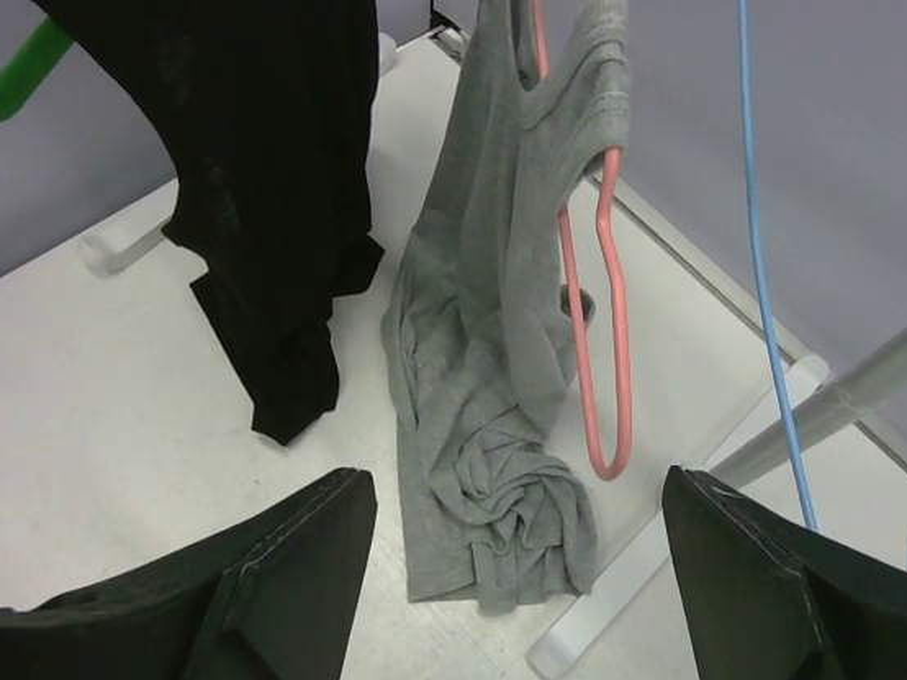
| sideways offset of the green bar from fingertips | 6.4 inches to the left. |
| the green bar z-depth | 8.8 inches. |
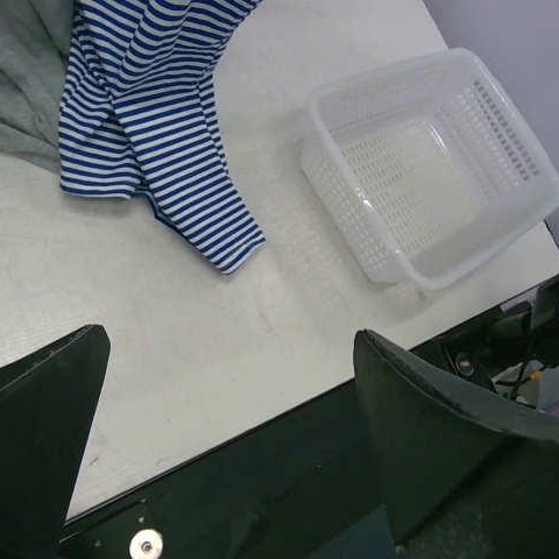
| sideways offset of the striped garment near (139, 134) from fingertips | 4.0 inches to the left. |
| the striped garment z-depth | 17.6 inches. |
